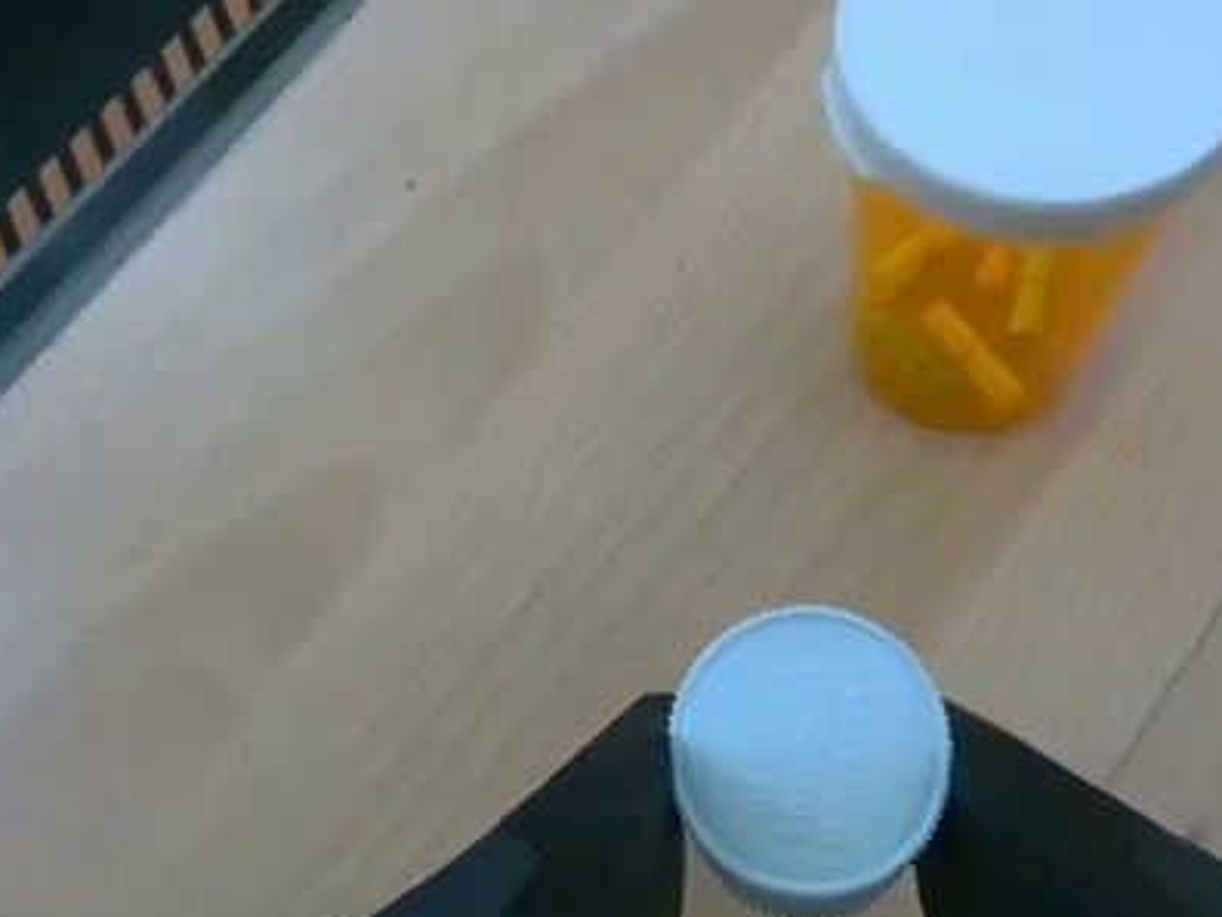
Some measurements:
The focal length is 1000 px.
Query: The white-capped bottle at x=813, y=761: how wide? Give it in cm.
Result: Around 2.6 cm
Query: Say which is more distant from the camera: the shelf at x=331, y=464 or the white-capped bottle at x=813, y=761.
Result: The shelf
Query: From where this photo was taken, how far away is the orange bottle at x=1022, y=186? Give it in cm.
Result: Around 9.5 cm
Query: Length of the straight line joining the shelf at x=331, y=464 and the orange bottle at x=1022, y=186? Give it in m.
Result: Around 0.125 m
